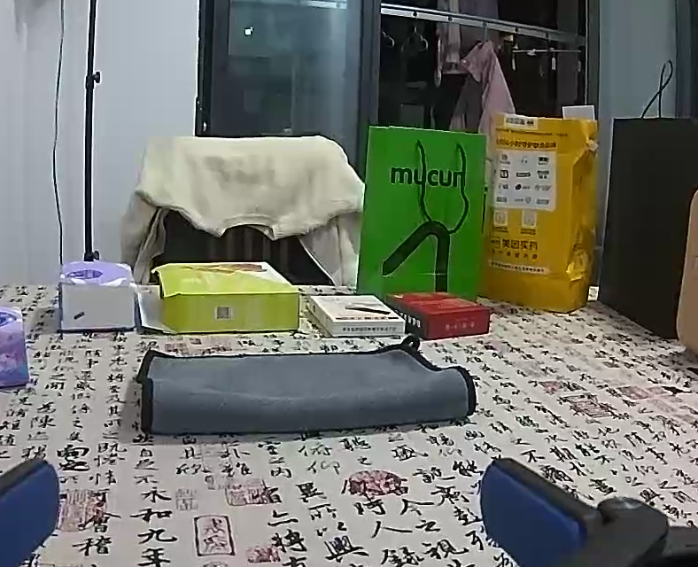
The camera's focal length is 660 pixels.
Input: Verify: the point at (171, 57) has smaller depth from the camera than the point at (487, 194). (Y/N)
Output: N
Input: What's the range from the camera to the point at (227, 495)?
Output: 0.43 m
Input: which of the point at (121, 123) and the point at (179, 225) does the camera see from farther away
Output: the point at (121, 123)
Input: Is the point at (96, 54) more than 0.9 m from where the picture was taken? (Y/N)
Output: Y
